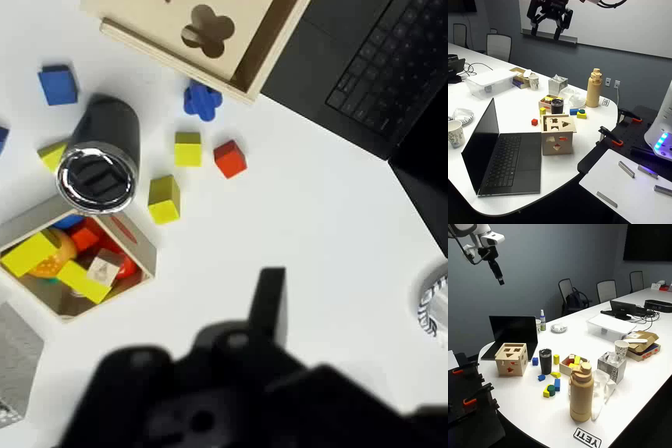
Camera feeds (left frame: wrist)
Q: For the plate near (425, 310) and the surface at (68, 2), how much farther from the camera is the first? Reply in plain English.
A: The gap is 254 mm.
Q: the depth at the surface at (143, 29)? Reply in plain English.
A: 499 mm, roughly.
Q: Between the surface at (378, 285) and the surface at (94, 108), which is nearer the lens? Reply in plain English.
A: The surface at (94, 108), it seems.
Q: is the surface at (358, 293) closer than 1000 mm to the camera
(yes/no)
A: yes
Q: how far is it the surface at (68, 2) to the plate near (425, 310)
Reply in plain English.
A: Estimated: 622 mm.
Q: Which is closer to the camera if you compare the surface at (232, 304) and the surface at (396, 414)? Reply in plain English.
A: The surface at (396, 414), I think.
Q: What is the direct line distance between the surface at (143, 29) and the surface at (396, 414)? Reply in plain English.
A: roughly 464 mm
